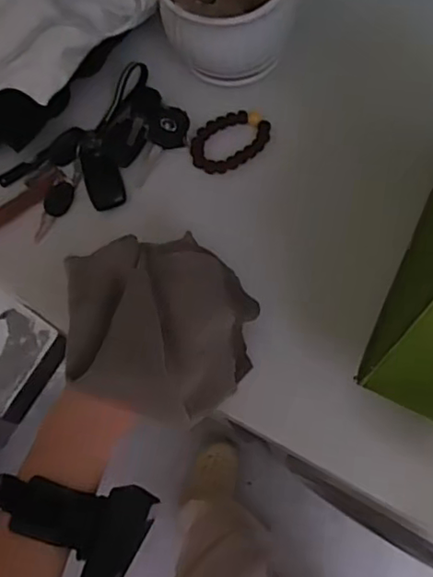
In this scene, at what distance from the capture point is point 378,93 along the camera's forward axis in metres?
0.54

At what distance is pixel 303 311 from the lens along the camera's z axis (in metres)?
0.55

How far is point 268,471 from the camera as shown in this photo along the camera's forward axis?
135.6 centimetres

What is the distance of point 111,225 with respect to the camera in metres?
0.62

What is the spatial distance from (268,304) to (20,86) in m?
0.32

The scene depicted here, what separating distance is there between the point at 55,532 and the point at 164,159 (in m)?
0.36

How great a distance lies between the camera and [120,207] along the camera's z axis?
0.62 m

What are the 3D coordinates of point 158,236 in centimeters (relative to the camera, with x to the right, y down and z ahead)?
(-5.7, -5.3, 61.6)

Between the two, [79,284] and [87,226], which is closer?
[79,284]

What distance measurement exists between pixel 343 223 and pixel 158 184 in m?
0.19

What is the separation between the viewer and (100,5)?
60.7 centimetres

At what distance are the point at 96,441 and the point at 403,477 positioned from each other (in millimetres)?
267

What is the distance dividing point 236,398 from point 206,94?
32.0cm

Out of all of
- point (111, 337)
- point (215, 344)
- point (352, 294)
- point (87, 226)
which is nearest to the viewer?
point (111, 337)

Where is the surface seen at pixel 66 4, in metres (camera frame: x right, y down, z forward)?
(-0.147, -0.283, 0.607)

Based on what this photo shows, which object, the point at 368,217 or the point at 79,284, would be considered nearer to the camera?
the point at 79,284

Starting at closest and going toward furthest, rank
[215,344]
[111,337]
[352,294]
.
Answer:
[111,337] → [215,344] → [352,294]

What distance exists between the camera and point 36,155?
0.64 meters

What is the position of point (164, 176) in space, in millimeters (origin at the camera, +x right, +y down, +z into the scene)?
(-52, -115, 621)

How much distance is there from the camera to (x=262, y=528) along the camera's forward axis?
1.27 m

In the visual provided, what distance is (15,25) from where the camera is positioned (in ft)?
2.02

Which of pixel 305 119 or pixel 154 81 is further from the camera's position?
pixel 154 81

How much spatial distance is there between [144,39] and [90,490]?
1.529 feet
